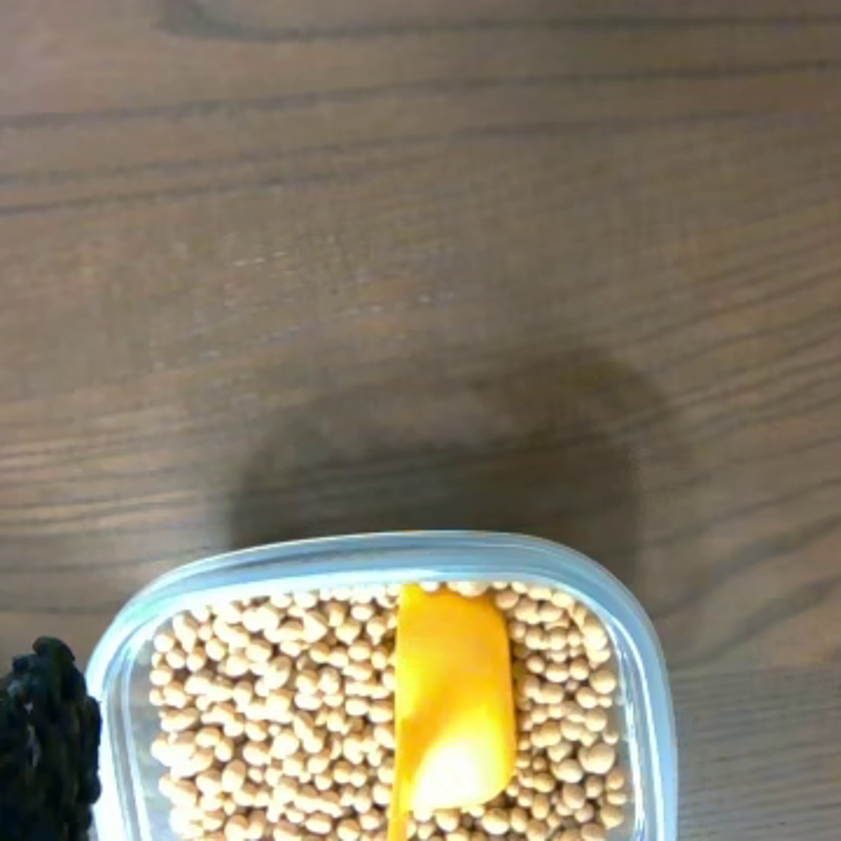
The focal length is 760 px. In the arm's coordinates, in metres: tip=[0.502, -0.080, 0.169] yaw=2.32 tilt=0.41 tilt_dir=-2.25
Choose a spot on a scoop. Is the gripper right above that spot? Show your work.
Scoop: at (456, 704)
Spot straight below the gripper: (469, 535)
Offset right in the image ~ -0.003 m
Offset up in the image ~ -0.045 m
Image right, in the arm's axes = (cos(yaw), sin(yaw)) = (cos(2.32), sin(2.32)) = (-0.681, 0.732)
Image up, in the arm's axes = (-sin(yaw), cos(yaw)) = (-0.732, -0.681)
Move = offset right * image right + offset up * image up = -0.003 * (-0.681, 0.732) + (-0.045) * (-0.732, -0.681) = (0.035, 0.028) m
Target = tip + move = (0.502, -0.080) + (0.035, 0.028) = (0.537, -0.052) m
Length of the move = sqrt(0.035**2 + 0.028**2) = 0.045 m
Lined up (within 0.02 m)? 0.045 >= 0.02, so no
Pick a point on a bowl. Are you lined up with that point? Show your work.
Bowl: at (419, 557)
Spot straight below the gripper: (469, 535)
Offset right in the image ~ -0.013 m
Offset up in the image ~ -0.005 m
Image right, in the arm's axes = (cos(yaw), sin(yaw)) = (cos(2.32), sin(2.32)) = (-0.681, 0.732)
Image up, in the arm's axes = (-sin(yaw), cos(yaw)) = (-0.732, -0.681)
Move = offset right * image right + offset up * image up = -0.013 * (-0.681, 0.732) + (-0.005) * (-0.732, -0.681) = (0.013, -0.006) m
Target = tip + move = (0.502, -0.080) + (0.013, -0.006) = (0.515, -0.086) m
Length of the move = sqrt(0.013**2 + (-0.006)**2) = 0.014 m
Lined up (within 0.02 m)? 0.014 < 0.02, so yes
